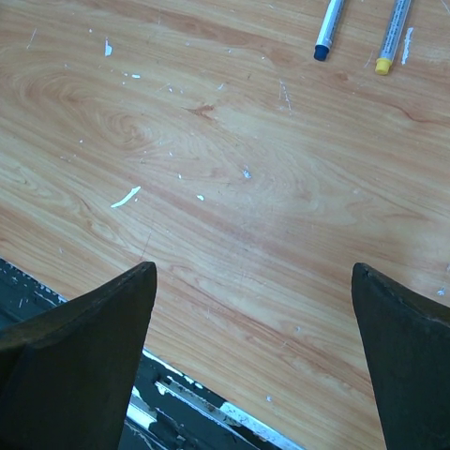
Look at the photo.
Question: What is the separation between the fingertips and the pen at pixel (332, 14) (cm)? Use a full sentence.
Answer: The pen at pixel (332, 14) lies roughly 20.9cm from the fingertips.

